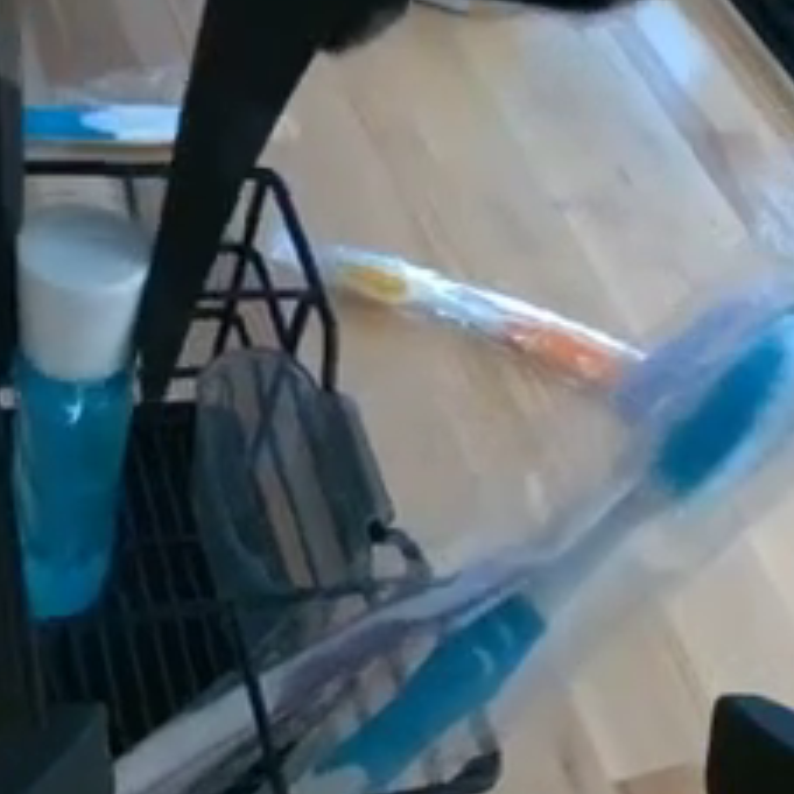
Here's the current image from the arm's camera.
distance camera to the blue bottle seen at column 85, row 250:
18.3 centimeters
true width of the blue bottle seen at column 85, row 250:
2.0 centimeters
